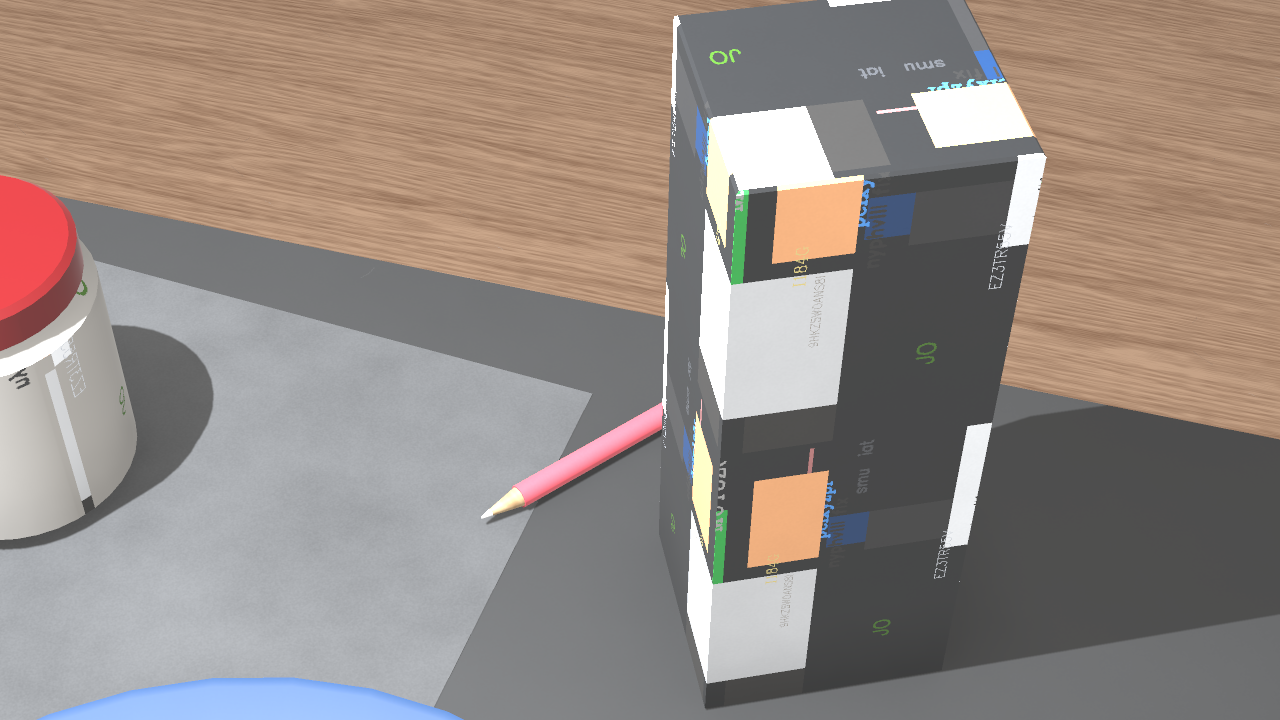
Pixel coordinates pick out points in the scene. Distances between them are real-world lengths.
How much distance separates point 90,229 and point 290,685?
0.786ft

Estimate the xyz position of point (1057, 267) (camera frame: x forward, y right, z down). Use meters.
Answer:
(1.770, 0.365, -0.081)

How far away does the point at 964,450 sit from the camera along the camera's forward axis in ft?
1.742

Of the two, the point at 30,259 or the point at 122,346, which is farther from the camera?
the point at 122,346

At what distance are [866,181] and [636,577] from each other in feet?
0.692

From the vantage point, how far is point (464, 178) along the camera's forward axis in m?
1.842

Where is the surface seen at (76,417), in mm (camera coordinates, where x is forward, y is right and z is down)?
(609, -170, 17)

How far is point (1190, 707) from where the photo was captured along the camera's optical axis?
1.959ft

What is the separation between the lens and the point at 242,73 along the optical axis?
1.945m

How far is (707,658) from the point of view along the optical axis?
0.577 metres

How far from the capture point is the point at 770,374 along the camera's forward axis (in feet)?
1.622

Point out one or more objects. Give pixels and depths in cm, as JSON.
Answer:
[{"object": "box", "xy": [833, 332], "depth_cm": 48.8}]

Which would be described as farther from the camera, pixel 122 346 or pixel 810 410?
pixel 122 346

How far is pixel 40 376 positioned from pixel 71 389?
0.015m

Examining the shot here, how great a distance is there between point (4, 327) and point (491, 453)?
0.164m

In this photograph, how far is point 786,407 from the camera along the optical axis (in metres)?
0.504

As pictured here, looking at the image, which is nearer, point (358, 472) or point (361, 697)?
point (361, 697)

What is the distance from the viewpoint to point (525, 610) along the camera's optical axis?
0.619 meters
